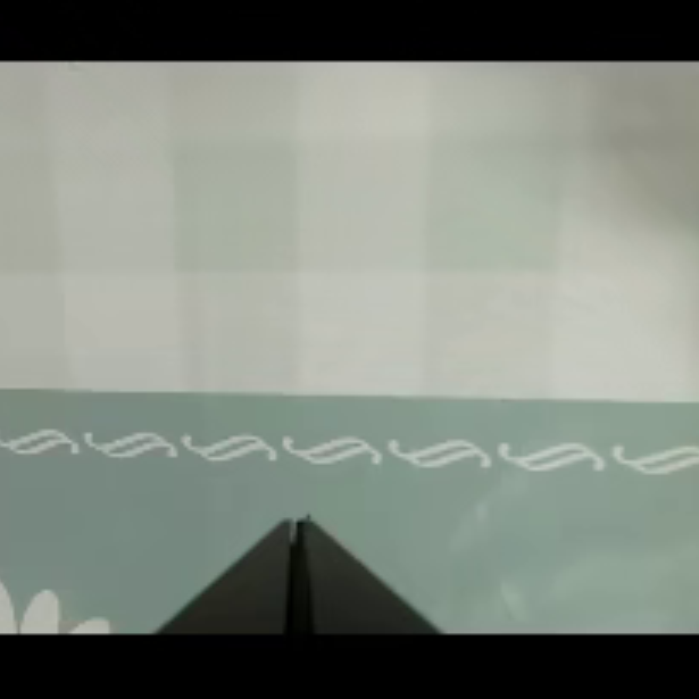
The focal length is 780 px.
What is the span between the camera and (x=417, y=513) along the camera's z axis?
27.4cm

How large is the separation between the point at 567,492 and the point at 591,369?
4.3cm

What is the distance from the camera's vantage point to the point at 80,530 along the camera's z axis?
284mm

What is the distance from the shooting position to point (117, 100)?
250 mm

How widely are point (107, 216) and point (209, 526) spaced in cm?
11.6

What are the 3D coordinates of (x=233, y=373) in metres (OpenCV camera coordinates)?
(-0.040, 0.008, 0.268)

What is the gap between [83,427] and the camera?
0.905 ft

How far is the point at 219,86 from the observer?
24.7 centimetres

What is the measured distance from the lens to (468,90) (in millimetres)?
245

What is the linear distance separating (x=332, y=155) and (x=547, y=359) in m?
0.096

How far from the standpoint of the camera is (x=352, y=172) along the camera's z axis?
0.826 feet

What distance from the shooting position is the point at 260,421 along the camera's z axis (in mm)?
271

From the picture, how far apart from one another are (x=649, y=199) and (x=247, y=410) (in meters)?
0.145

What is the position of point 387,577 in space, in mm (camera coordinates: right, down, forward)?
(14, 82, 280)

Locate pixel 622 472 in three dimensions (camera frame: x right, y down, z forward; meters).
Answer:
(0.090, 0.041, 0.267)

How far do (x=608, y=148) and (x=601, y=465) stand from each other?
10.1 centimetres

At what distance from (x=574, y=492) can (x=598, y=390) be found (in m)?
0.036

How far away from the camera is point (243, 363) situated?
26.7 cm
